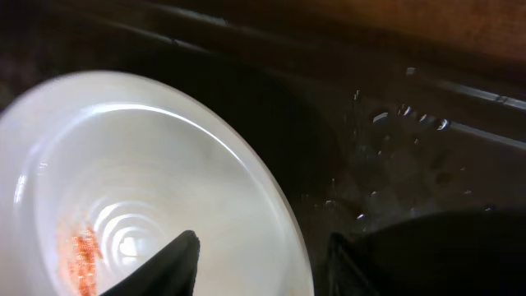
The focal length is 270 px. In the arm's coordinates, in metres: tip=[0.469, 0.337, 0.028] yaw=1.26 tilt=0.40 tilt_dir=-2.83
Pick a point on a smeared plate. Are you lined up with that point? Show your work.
Smeared plate: pixel (164, 164)
Where the gripper would land: (276, 215)
Error right in the picture ≈ -0.057 m
Error up in the picture ≈ 0.022 m
Picture right, in the arm's axes = (cos(yaw), sin(yaw)) = (cos(1.26), sin(1.26)) = (0.306, 0.952)
Picture up, in the arm's axes = (-sin(yaw), cos(yaw)) = (-0.952, 0.306)
Move = error right * picture right + error up * picture up = -0.057 * (0.306, 0.952) + 0.022 * (-0.952, 0.306) = (-0.038, -0.048) m
Goal = tip + move = (0.469, 0.337) + (-0.038, -0.048) = (0.431, 0.289) m
Distance to move = sqrt((-0.038)^2 + (-0.048)^2) = 0.061 m
Lined up (within 0.02 m)? 0.061 >= 0.02, so no
